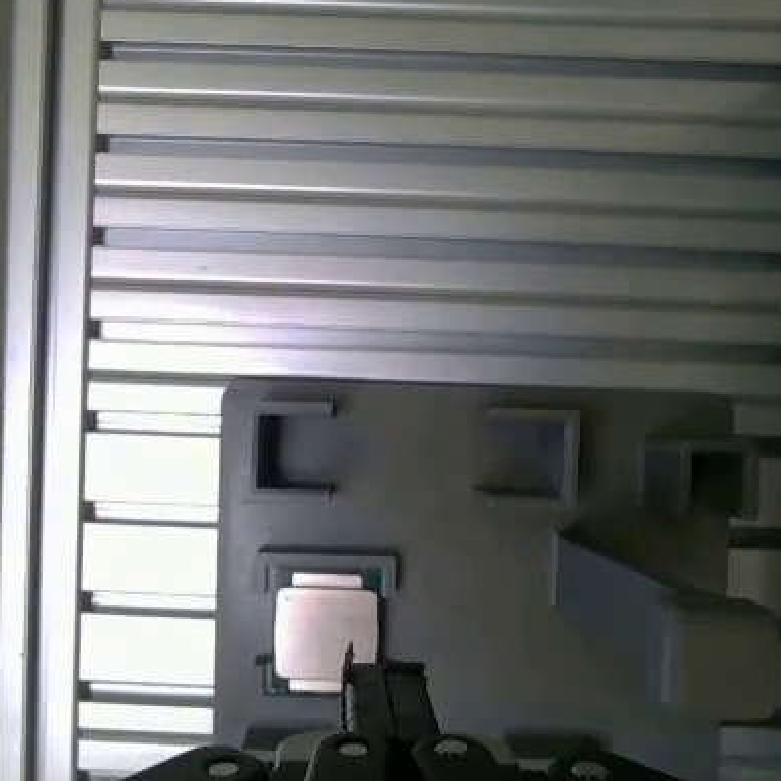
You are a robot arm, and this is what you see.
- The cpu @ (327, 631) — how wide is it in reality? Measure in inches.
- The cpu @ (327, 631): about 1.7 inches.
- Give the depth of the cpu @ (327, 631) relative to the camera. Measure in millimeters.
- Close to 328 millimeters.
